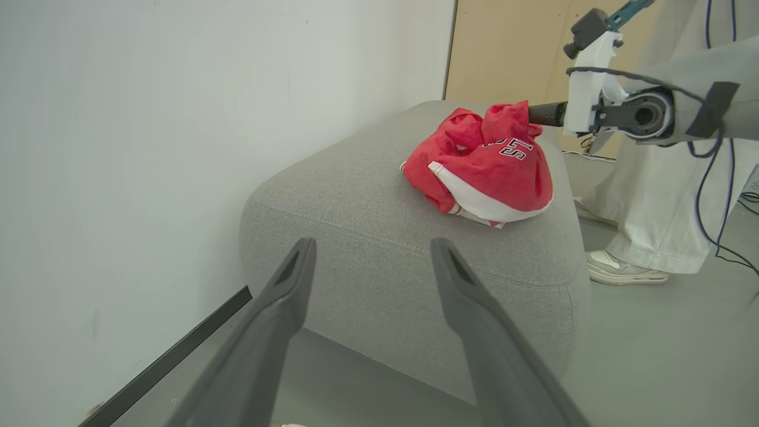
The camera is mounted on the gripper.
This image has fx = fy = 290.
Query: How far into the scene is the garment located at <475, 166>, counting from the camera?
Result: 32.4 cm from the camera.
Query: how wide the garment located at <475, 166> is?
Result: 16.9 cm or so.
